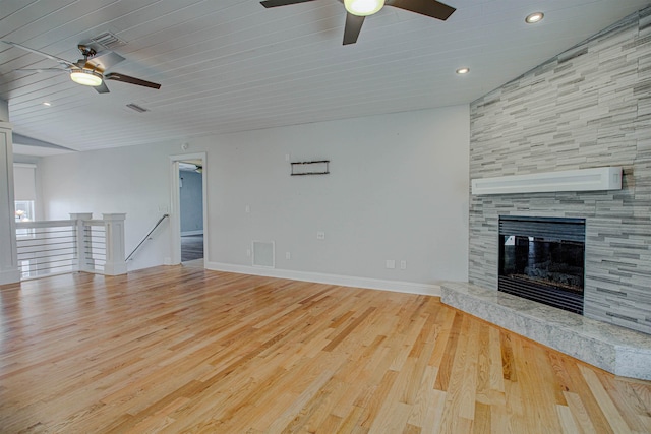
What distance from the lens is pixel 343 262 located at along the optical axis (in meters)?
4.81

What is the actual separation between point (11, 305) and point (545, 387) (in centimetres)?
567

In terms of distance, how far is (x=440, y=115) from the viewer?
4.16 meters

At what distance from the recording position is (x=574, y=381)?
2.16 metres

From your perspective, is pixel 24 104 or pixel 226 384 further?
pixel 24 104

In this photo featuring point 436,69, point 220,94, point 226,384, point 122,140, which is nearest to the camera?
point 226,384

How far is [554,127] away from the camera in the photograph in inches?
117

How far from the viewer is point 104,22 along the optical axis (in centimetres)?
240

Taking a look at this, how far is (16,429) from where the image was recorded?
1.69 m

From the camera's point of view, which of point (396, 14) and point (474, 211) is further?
point (474, 211)

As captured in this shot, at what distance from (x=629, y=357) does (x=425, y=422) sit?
1682mm

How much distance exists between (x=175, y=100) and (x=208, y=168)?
1.91 metres

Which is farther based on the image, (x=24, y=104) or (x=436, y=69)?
(x=24, y=104)

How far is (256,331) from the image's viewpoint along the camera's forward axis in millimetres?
3021

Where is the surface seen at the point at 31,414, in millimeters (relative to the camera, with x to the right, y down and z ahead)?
(-1774, 1188, 1812)

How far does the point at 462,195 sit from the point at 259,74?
2.98 m

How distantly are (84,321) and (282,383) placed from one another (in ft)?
8.39

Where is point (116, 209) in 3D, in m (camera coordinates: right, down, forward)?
(-4.87, -0.17, 7.01)

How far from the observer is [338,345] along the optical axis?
8.99 ft

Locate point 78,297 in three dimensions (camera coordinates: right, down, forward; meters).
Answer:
(-3.37, 1.10, 4.11)

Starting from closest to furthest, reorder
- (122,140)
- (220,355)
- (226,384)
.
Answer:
(226,384) → (220,355) → (122,140)

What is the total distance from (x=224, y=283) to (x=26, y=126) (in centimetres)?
497

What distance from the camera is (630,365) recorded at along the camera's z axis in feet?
7.16
